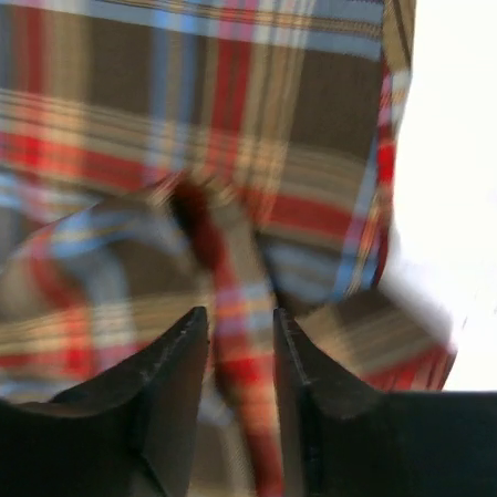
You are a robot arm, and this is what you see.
1. How much left-right adjustment before the fingers are lined up with the shirt @ (114, 133)?
Options: 2.8 inches left | 2.8 inches right
2.8 inches left
2. Tell me the along-axis distance from the gripper's tips to the shirt @ (114, 133).
Options: 4.7 inches | 3.3 inches
4.7 inches
